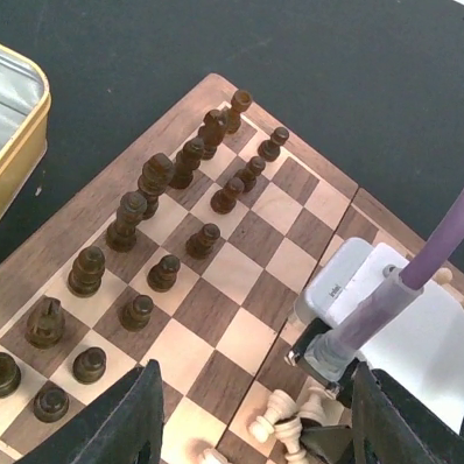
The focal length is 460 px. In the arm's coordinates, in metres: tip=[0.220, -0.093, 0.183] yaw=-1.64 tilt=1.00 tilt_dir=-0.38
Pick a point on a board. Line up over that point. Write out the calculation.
Board: at (220, 336)
Where the gripper would land: (115, 438)
Error right in the picture ≈ 0.046 m
Error up in the picture ≈ 0.055 m
Picture right, in the arm's axes = (cos(yaw), sin(yaw)) = (cos(-1.64), sin(-1.64)) = (-0.069, -0.998)
Picture up, in the arm's axes = (-sin(yaw), cos(yaw)) = (0.998, -0.069)
Move = error right * picture right + error up * picture up = 0.046 * (-0.069, -0.998) + 0.055 * (0.998, -0.069) = (0.052, -0.050) m
New position = tip + move = (0.220, -0.093) + (0.052, -0.050) = (0.272, -0.143) m
Distance to move = sqrt(0.052^2 + (-0.050)^2) = 0.072 m
Lined up before moving (within 0.02 m)? 0.072 >= 0.02, so no
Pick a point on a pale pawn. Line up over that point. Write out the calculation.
Pale pawn: at (310, 410)
Where the gripper would land: (115, 438)
Error right in the picture ≈ 0.103 m
Error up in the picture ≈ 0.018 m
Picture right, in the arm's axes = (cos(yaw), sin(yaw)) = (cos(-1.64), sin(-1.64)) = (-0.069, -0.998)
Picture up, in the arm's axes = (-sin(yaw), cos(yaw)) = (0.998, -0.069)
Move = error right * picture right + error up * picture up = 0.103 * (-0.069, -0.998) + 0.018 * (0.998, -0.069) = (0.011, -0.104) m
New position = tip + move = (0.220, -0.093) + (0.011, -0.104) = (0.231, -0.197) m
Distance to move = sqrt(0.011^2 + (-0.104)^2) = 0.105 m
Lined up before moving (within 0.02 m)? 0.105 >= 0.02, so no
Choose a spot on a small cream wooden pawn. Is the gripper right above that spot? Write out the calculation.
Small cream wooden pawn: at (282, 406)
Where the gripper would land: (115, 438)
Error right in the picture ≈ 0.084 m
Error up in the picture ≈ 0.019 m
Picture right, in the arm's axes = (cos(yaw), sin(yaw)) = (cos(-1.64), sin(-1.64)) = (-0.069, -0.998)
Picture up, in the arm's axes = (-sin(yaw), cos(yaw)) = (0.998, -0.069)
Move = error right * picture right + error up * picture up = 0.084 * (-0.069, -0.998) + 0.019 * (0.998, -0.069) = (0.013, -0.085) m
New position = tip + move = (0.220, -0.093) + (0.013, -0.085) = (0.233, -0.178) m
Distance to move = sqrt(0.013^2 + (-0.085)^2) = 0.086 m
Lined up (within 0.02 m)? 0.086 >= 0.02, so no
